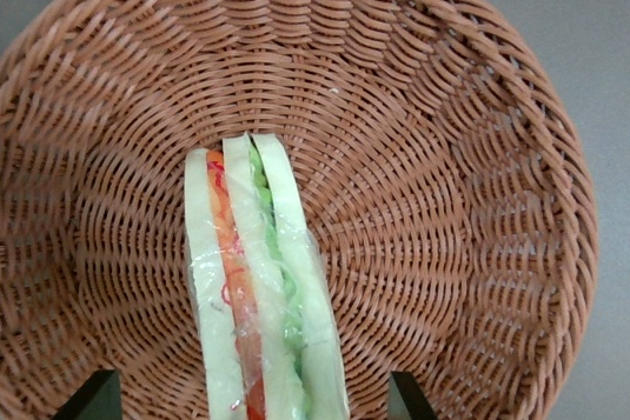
In your own frame, how far and which ways do you need to move to touch the sandwich? Report lengths in m.
Answer:
Go 0.001 m right, 0.025 m up and 0.013 m forward.
